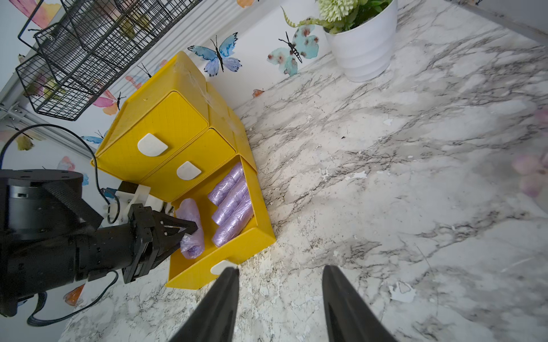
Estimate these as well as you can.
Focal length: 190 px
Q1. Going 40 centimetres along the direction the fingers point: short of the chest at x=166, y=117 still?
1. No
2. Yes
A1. 1

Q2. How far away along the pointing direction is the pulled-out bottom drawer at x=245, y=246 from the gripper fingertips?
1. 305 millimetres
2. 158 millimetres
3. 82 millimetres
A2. 2

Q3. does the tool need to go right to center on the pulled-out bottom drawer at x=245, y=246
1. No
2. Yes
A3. 1

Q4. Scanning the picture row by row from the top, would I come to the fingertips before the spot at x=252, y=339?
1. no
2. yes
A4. 2

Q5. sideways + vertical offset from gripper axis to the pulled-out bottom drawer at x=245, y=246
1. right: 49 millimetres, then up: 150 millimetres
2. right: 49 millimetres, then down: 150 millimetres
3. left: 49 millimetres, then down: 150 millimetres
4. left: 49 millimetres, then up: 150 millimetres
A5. 3

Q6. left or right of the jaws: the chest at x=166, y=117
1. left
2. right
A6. 1

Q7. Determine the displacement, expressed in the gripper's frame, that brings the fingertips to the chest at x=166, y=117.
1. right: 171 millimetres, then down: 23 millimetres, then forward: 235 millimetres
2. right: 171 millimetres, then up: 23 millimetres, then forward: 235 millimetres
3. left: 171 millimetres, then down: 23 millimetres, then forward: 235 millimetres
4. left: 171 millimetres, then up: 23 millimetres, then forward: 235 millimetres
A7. 4

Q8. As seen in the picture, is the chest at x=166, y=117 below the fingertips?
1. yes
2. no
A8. 2

